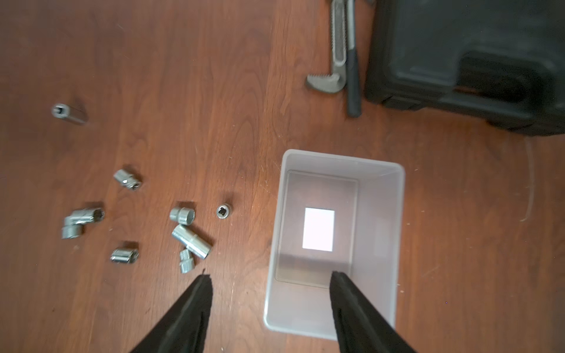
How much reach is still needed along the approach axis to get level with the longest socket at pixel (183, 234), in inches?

The approach depth from the fingertips to the longest socket at pixel (183, 234) is about 4.7 inches.

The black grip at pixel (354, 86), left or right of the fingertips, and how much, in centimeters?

The lateral move that lines the hand up with the black grip at pixel (354, 86) is 10.3 centimeters right.

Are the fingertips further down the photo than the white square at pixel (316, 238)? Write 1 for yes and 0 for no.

1.

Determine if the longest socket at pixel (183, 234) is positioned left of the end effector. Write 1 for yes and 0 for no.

1

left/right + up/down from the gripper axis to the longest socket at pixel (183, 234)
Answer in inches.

To line the gripper up with the longest socket at pixel (183, 234) in its own frame, it should move 4.3 inches left and 3.2 inches down.

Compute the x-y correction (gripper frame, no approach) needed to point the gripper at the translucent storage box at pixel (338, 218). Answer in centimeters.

Aligning the claw with the translucent storage box at pixel (338, 218) in the gripper's own frame takes 8.0 centimeters right and 7.0 centimeters down.

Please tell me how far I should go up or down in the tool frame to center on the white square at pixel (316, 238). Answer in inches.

For the arm to point straight at the white square at pixel (316, 238), its up/down shift in the gripper frame is 3.5 inches down.

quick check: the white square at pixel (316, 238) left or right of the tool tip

In the photo, the white square at pixel (316, 238) is found to the right of the gripper.

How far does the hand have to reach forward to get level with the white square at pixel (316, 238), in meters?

Along where the gripper points, the separation between its tips and the white square at pixel (316, 238) is 0.124 meters.

